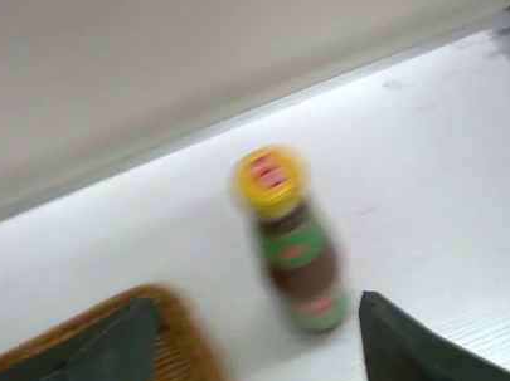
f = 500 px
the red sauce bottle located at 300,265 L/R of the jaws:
right
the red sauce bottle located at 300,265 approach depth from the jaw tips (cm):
8.5
